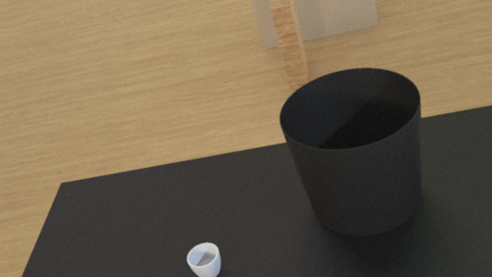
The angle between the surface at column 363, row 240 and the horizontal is 0 degrees.
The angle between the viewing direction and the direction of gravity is 56 degrees.
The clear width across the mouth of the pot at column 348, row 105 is 8 inches.
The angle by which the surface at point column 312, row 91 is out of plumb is 3 degrees.
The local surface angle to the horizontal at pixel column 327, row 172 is 86 degrees.
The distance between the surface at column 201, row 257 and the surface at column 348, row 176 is 11 inches.
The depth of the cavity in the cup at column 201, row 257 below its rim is 1 inch.
